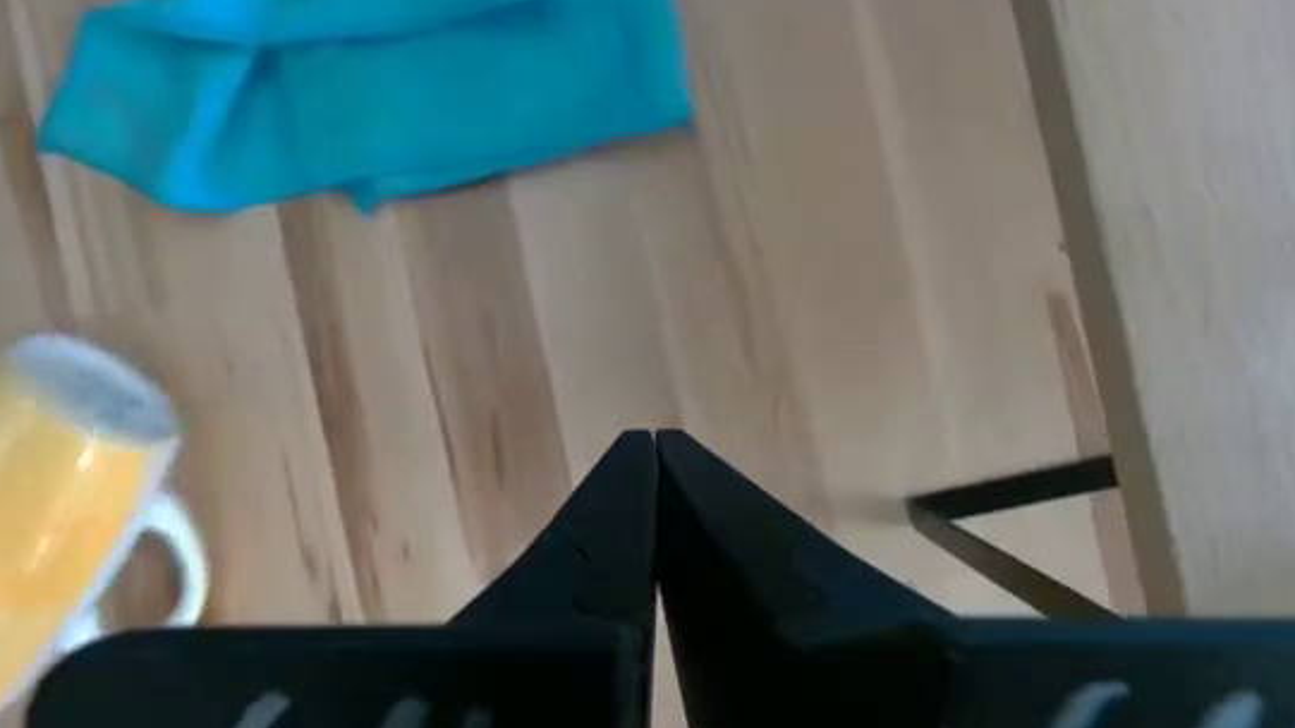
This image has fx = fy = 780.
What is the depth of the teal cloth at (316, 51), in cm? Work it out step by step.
Real span ≈ 22.5 cm
Edge pixels: (72, 59), (678, 40)
Span in pixels = √((678 − 72)² + (59 − 40)²) = 606 px
Depth = focal length × real span / span in pixels = 780 × 22.5 / 606 = 29.0 cm
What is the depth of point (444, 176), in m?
0.28
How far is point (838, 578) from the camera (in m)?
0.06
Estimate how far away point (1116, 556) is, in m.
0.27
